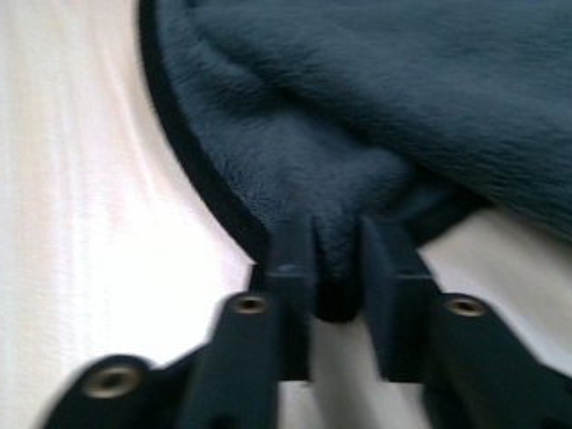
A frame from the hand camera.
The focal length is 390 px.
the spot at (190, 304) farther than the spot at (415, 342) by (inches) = 2.2
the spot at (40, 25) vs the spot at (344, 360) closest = spot at (344, 360)
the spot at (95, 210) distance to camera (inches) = 5.8
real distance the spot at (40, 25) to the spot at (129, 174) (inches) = 4.7
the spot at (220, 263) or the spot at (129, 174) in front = spot at (220, 263)
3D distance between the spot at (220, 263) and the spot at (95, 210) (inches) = 2.4
